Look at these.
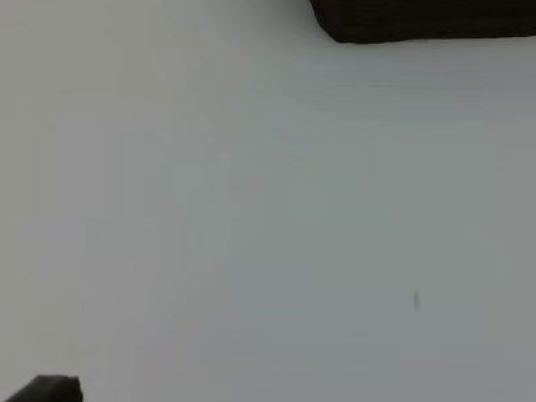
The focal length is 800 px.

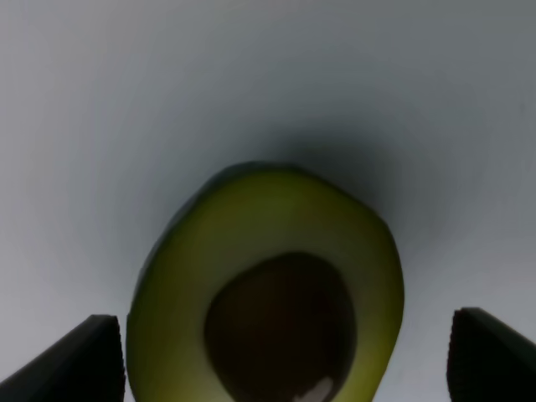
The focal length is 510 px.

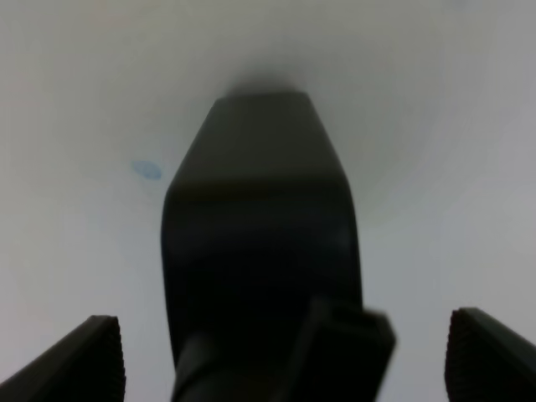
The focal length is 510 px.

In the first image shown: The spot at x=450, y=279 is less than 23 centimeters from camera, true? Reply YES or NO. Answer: NO.
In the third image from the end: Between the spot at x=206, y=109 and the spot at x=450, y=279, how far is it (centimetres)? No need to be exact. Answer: 19
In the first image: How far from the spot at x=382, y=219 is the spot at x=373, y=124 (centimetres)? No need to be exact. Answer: 7
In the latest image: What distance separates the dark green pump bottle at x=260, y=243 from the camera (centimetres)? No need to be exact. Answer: 10
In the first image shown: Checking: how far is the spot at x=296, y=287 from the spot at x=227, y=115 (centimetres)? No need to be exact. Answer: 13
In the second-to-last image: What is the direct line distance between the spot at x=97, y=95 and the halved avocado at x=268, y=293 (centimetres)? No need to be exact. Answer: 7
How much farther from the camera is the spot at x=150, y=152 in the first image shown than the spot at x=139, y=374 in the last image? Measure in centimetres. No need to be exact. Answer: 25
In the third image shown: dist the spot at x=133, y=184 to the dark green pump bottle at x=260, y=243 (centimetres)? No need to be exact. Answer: 12
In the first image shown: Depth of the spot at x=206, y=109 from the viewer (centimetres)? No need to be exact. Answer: 51
